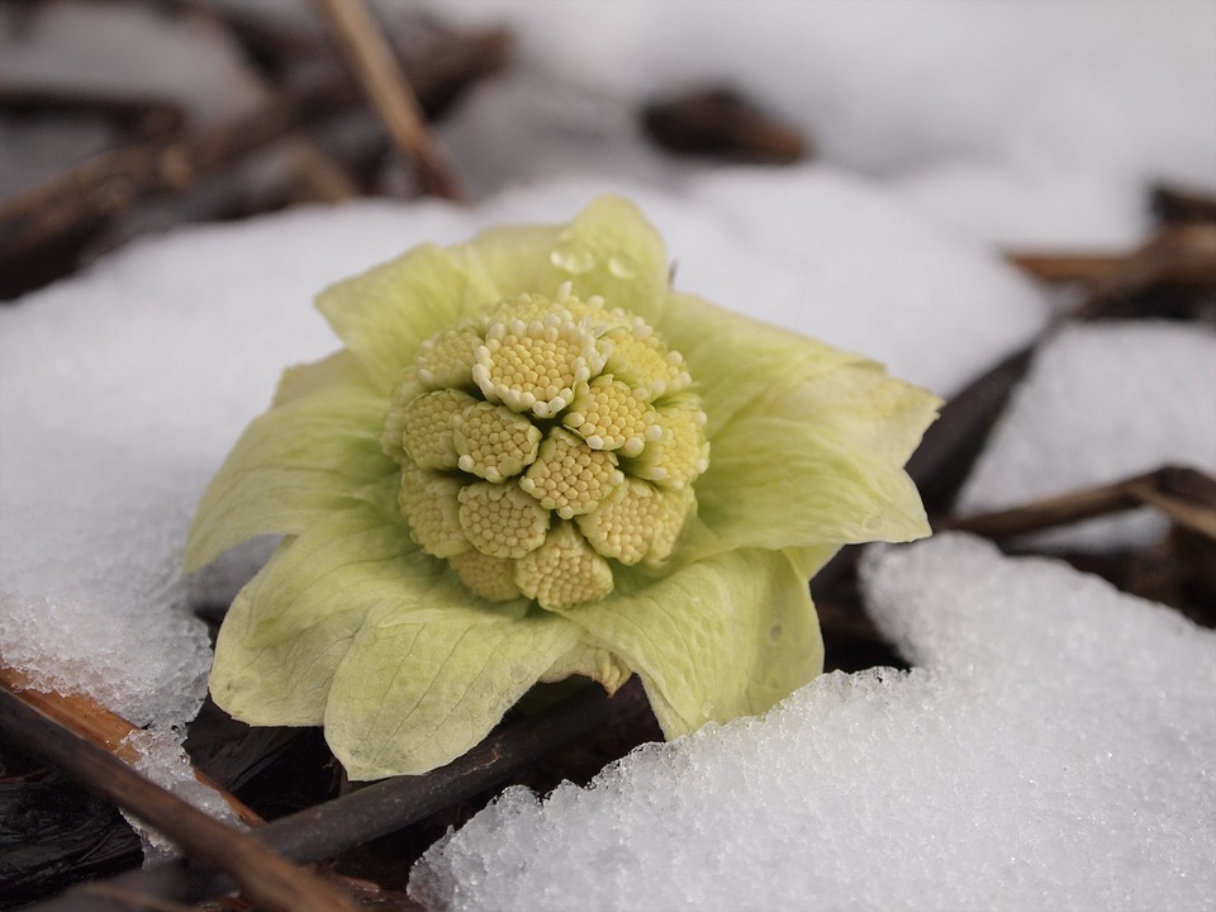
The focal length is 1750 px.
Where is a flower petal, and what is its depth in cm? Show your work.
Pixel: (713, 636)
Edges: (561, 613), (817, 631)
Size in pixels = √((817 - 561)² + (631 - 613)²) = 257 px
Physical size ≈ 2.1 cm
Distance from the camera = focal length · physical size / size in pixels = 1750 · 2.1 / 257 = 14.3 cm
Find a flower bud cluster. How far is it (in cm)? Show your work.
Pixel: (546, 449)
Edges: (402, 484), (701, 411)
Size in pixels = √((701 - 402)² + (484 - 411)²) = 308 px
Physical size ≈ 2.6 cm
Distance from the camera = focal length · physical size / size in pixels = 1750 · 2.6 / 308 = 14.8 cm
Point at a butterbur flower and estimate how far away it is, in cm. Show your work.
Pixel: (546, 497)
Edges: (191, 568), (936, 400)
Size in pixels = √((936 - 191)² + (568 - 400)²) = 764 px
Physical size ≈ 6.4 cm
Distance from the camera = focal length · physical size / size in pixels = 1750 · 6.4 / 764 = 14.7 cm
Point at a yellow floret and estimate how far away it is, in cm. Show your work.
Pixel: (536, 362)
Edges: (473, 373), (602, 355)
Size in pixels = √((602 - 473)² + (373 - 355)²) = 130 px
Physical size ≈ 1.1 cm
Distance from the camera = focal length · physical size / size in pixels = 1750 · 1.1 / 130 = 14.8 cm
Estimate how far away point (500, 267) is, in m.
0.163
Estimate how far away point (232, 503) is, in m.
0.150
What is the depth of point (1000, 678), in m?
0.161
